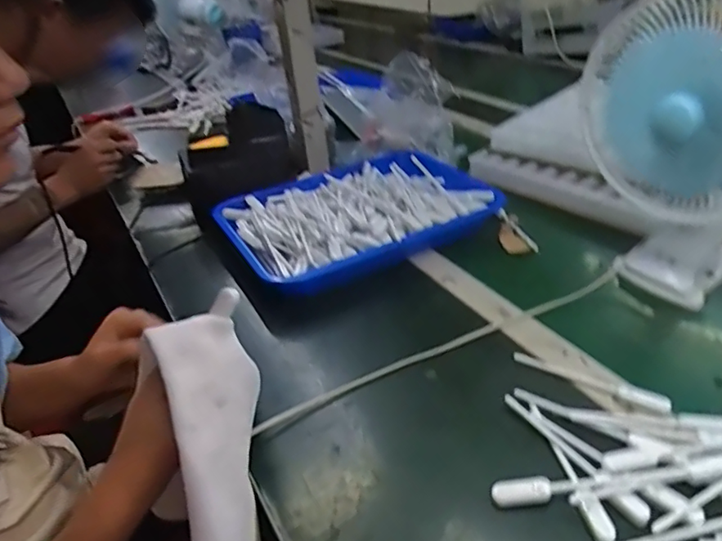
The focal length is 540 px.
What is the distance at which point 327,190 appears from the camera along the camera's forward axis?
0.825m

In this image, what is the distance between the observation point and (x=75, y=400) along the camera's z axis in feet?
1.938

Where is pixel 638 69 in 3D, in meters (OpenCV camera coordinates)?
(0.285, -0.207, 0.548)

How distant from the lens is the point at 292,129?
3.313 ft

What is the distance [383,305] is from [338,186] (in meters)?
0.219

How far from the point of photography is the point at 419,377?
543mm

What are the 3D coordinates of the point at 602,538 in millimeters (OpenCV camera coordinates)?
(171, 190, 378)

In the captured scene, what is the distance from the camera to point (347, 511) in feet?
1.398

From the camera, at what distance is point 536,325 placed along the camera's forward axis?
1.917 feet

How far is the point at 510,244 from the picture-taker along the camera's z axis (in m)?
0.728

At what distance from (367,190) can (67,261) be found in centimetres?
70.4

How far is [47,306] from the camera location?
42.87 inches

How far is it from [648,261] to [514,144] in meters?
0.359

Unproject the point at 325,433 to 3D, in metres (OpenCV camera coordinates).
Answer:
(-0.032, 0.148, 0.496)

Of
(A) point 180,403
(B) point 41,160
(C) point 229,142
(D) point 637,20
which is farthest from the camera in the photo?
(B) point 41,160

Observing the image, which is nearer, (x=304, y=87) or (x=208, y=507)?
(x=208, y=507)

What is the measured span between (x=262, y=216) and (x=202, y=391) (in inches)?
16.34

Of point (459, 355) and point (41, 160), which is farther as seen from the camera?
point (41, 160)

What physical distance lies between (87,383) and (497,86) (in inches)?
79.89

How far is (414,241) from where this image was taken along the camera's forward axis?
0.680m

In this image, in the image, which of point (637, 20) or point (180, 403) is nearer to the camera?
point (180, 403)

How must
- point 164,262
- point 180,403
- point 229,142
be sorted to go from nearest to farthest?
point 180,403 < point 164,262 < point 229,142

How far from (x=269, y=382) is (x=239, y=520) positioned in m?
0.168
